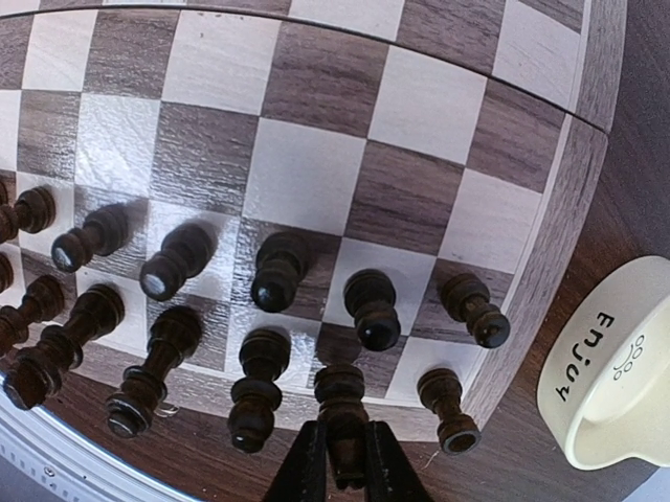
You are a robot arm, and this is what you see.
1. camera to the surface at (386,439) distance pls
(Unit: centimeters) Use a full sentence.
The surface at (386,439) is at a depth of 7.8cm.
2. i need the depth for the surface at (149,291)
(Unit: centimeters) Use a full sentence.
The distance from the camera to the surface at (149,291) is 8.0cm.
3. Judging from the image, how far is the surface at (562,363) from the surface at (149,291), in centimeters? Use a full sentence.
A straight line from the surface at (562,363) to the surface at (149,291) would be 17.5cm long.
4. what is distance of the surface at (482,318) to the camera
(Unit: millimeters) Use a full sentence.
From the viewpoint of this photo, the surface at (482,318) is 91mm away.
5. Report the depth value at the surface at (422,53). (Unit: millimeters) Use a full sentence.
The surface at (422,53) appears at a camera distance of 88mm.
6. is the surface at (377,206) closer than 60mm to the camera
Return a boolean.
False
